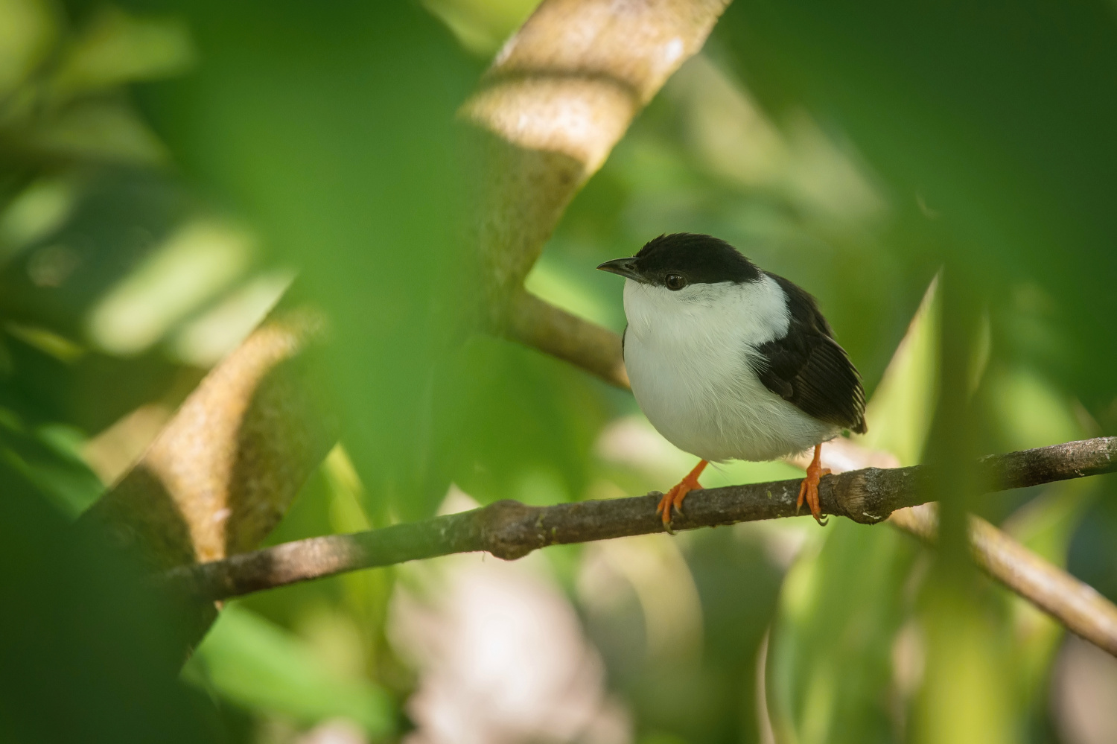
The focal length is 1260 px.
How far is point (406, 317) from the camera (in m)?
0.127
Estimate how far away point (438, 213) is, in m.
0.129
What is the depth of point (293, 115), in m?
0.130
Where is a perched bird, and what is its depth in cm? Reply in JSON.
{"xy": [732, 360], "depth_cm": 30.0}
